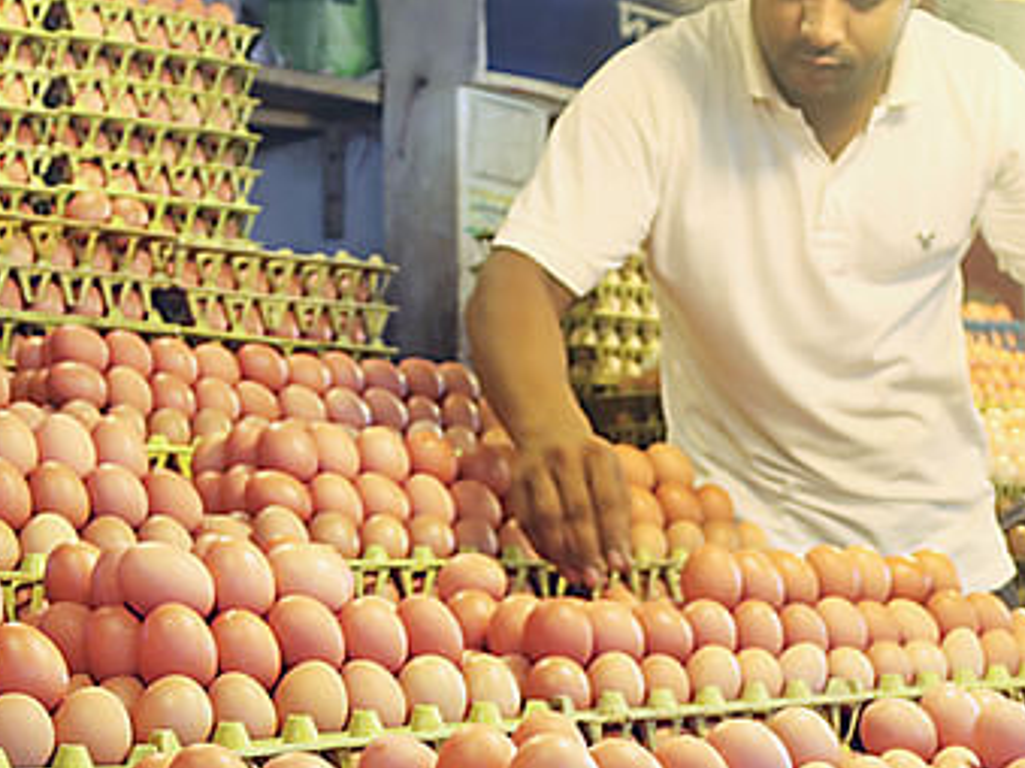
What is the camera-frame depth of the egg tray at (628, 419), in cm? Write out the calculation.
Edge pixels: (585, 415), (664, 415)
Actual span parallel to the image plane ~ 19.3 cm
Span in the image = 664 - 585 = 79 px
Focal length ~ 1880 px
Depth = focal length * actual span / span in the image = 1880 * 19.3 / 79 = 459.3 cm
